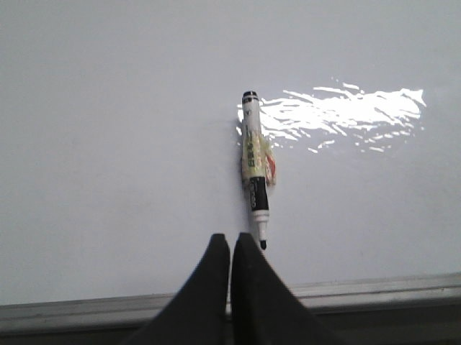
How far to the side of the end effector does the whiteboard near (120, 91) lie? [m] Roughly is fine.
Maybe 0.10 metres left.
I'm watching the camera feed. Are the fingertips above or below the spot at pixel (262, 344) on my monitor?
In the photo, the fingertips are above the spot at pixel (262, 344).
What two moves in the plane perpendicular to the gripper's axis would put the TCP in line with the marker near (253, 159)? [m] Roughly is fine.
Move 0.02 metres right and 0.03 metres down.
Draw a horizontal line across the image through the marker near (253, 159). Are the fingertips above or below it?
In the image, the fingertips are below the marker near (253, 159).
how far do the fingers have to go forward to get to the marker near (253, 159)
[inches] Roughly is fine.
That'd be 7 inches.
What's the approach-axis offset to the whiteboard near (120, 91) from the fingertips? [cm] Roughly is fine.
26 centimetres along the approach axis.
